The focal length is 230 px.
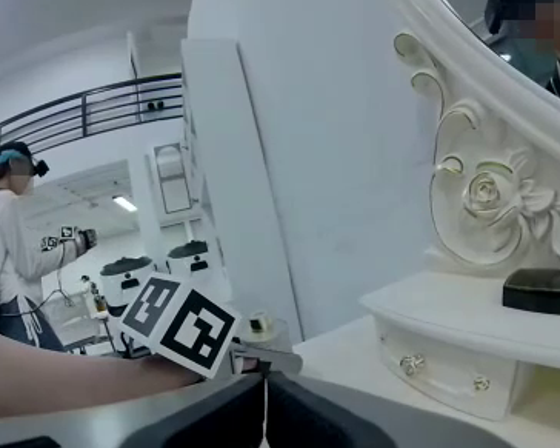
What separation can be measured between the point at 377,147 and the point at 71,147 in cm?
370.3

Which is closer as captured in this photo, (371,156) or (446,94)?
(446,94)

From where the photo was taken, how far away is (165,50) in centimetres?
341.6

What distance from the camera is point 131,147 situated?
104.95 inches

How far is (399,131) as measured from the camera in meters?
0.361

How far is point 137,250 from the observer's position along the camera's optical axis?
140.24 inches

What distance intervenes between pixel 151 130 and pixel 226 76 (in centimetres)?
242.6

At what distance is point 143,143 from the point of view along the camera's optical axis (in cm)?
271.6

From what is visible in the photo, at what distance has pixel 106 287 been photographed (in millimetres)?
1711

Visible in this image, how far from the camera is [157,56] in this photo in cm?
337.2

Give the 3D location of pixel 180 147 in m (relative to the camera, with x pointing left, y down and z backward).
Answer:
(0.816, -0.659, -1.829)

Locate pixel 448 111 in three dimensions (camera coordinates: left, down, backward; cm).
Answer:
(-19.5, -13.5, -23.3)

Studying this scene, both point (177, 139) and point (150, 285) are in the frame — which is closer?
point (150, 285)

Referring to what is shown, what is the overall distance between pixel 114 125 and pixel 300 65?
3393 mm

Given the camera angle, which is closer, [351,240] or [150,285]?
[150,285]

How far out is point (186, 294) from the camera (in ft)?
0.560

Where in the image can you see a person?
(11,239)

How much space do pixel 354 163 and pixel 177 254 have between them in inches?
79.92
